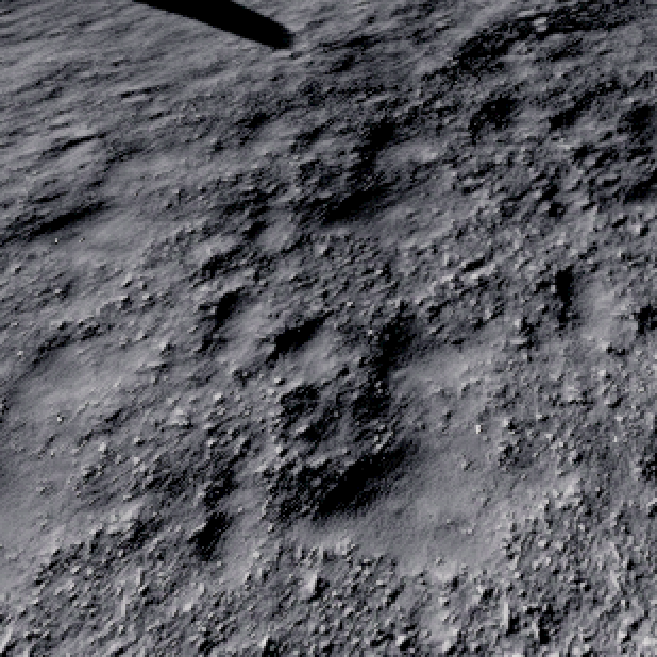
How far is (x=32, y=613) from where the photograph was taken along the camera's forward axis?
6.45 metres

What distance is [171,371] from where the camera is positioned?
7.96 m

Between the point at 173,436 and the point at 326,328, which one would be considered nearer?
the point at 173,436

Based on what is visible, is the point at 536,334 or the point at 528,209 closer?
the point at 536,334

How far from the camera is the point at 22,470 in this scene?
737cm

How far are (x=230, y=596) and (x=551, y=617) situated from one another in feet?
8.70

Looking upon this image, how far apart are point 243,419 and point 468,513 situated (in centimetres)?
246

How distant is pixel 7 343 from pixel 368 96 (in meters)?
6.76

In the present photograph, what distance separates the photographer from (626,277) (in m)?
8.10

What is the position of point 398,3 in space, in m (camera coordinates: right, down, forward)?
(1.51, -7.02, 13.62)

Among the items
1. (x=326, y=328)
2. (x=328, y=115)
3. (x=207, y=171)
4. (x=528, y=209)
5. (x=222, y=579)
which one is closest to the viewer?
(x=222, y=579)

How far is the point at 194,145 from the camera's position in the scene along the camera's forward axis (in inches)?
424

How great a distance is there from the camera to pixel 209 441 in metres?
7.34

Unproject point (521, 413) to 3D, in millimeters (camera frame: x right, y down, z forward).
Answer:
(1982, 812, 7113)

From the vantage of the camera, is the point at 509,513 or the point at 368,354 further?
the point at 368,354

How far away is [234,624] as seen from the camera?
6183mm

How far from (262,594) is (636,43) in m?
11.2

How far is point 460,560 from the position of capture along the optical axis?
627 cm

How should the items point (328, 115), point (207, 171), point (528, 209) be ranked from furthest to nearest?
point (328, 115) → point (207, 171) → point (528, 209)

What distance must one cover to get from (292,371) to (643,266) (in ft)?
14.5

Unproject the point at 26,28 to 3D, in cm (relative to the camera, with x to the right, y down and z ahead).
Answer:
(-652, -649, 1406)

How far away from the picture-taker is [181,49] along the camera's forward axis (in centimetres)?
1293

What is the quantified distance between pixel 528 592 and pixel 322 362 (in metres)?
3.05
